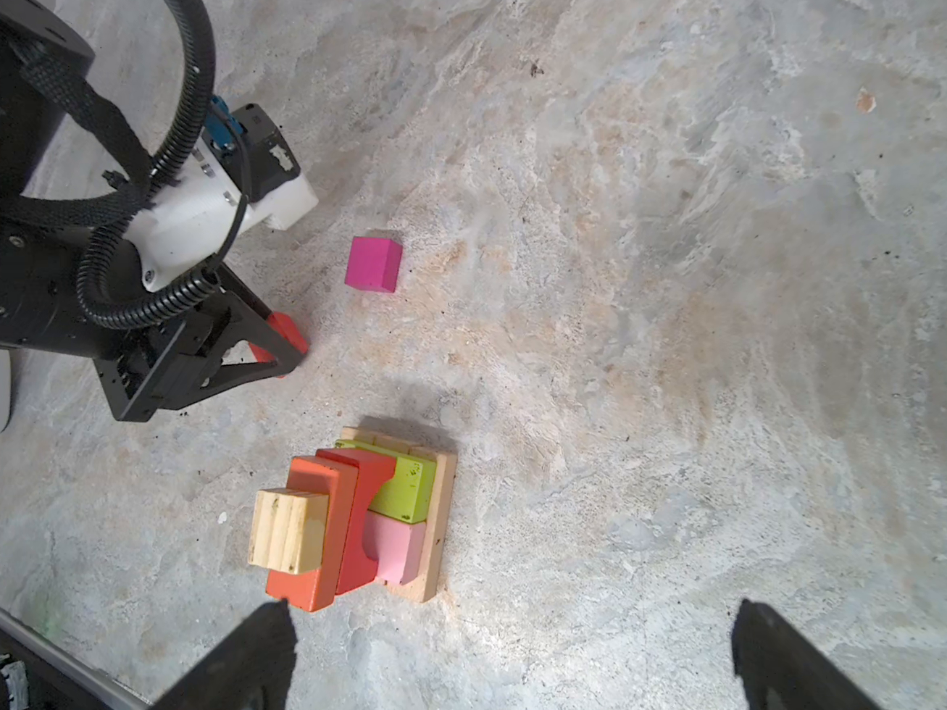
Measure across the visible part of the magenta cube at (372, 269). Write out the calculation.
Physical span ≈ 3.2 cm
Edges: (369, 290), (378, 237)
Span in the image = √((378 - 369)² + (290 - 237)²) = 54 px
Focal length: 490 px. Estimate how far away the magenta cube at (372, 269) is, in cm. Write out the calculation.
Depth = focal length × physical span / span in the image = 490 × 3.2 / 54 = 29.0 cm
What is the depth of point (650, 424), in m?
0.248
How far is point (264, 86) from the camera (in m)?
0.393
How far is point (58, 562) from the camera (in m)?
0.403
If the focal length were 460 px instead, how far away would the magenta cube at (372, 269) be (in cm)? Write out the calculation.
Depth = focal length × physical span / span in the image = 460 × 3.2 / 54 = 27.3 cm
